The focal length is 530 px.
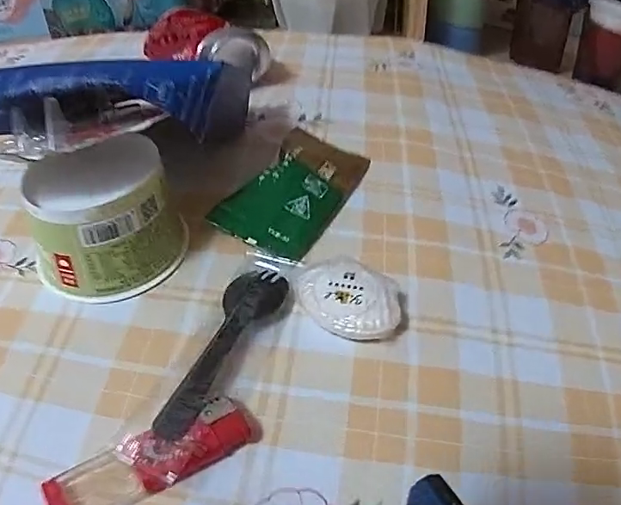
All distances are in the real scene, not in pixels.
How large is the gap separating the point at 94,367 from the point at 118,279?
0.154ft

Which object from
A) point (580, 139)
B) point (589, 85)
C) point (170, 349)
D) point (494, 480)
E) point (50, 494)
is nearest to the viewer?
point (50, 494)

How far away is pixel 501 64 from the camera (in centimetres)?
51.4

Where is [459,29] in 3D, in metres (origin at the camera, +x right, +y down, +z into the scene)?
(0.175, -0.251, 0.544)

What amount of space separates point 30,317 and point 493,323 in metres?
0.23

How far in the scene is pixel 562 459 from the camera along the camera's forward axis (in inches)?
7.93

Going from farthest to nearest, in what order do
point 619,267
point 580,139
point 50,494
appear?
1. point 580,139
2. point 619,267
3. point 50,494

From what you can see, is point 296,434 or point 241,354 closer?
point 296,434

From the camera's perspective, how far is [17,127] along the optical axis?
251 mm

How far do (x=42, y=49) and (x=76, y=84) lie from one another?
364 mm

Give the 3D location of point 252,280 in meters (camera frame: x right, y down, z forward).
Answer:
(-0.028, 0.014, 0.254)

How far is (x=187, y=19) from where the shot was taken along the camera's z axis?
42.2 cm

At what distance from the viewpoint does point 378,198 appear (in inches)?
12.58

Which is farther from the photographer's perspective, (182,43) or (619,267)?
(182,43)

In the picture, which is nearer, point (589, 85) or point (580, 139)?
point (580, 139)

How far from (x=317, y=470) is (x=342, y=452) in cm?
1.3

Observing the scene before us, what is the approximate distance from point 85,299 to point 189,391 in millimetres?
85

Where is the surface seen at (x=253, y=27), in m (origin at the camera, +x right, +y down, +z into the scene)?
(-0.058, -0.279, 0.611)

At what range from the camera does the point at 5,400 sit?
20.2 centimetres

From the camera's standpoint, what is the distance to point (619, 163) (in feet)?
1.29

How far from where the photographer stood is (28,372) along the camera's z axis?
215 mm

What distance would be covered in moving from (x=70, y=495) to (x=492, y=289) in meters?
0.23

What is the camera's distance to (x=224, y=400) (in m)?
0.20
